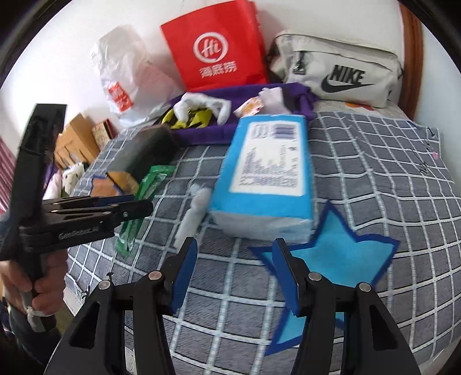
Query: Cropping away the half of the image with the part of the grey Nike bag at pixel [357, 72], which half would be kept, right or left?
Result: left
Query: Which way should the camera turn, right or left, for the grey Nike bag at pixel [357, 72] to leave the frame before whatever is at the centre of the current view does?
Result: left
